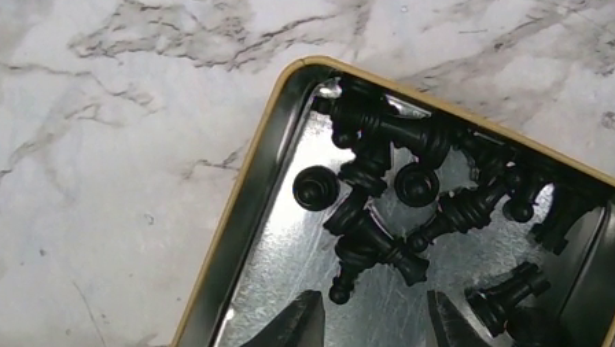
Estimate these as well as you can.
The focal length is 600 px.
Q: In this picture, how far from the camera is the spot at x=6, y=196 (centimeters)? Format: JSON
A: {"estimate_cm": 24.0}
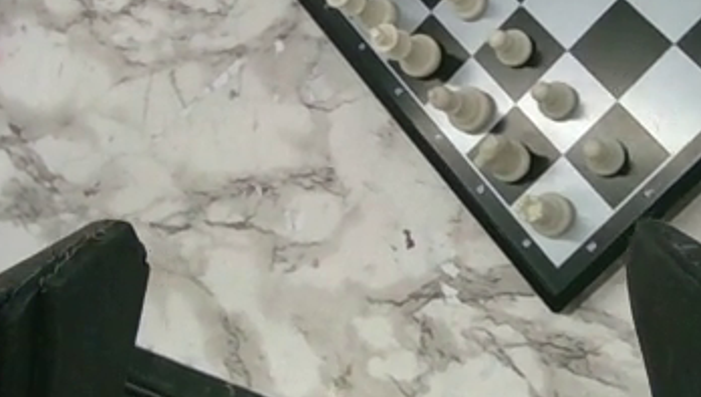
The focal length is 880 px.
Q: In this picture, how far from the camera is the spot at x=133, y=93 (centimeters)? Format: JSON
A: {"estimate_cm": 52.6}
